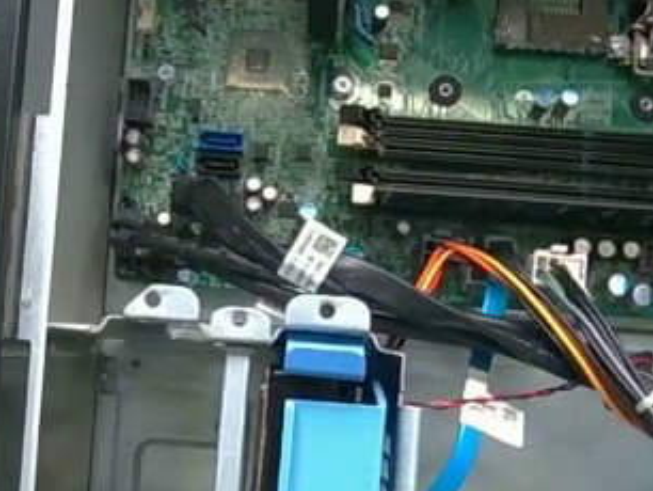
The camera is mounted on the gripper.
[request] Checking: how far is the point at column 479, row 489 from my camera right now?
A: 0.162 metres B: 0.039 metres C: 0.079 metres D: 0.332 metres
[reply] D
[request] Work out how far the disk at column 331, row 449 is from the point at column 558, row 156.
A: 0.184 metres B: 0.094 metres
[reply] A
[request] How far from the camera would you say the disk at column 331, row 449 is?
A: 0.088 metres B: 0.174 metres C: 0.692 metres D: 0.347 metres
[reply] B
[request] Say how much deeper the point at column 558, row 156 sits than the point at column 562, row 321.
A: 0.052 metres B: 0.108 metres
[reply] A
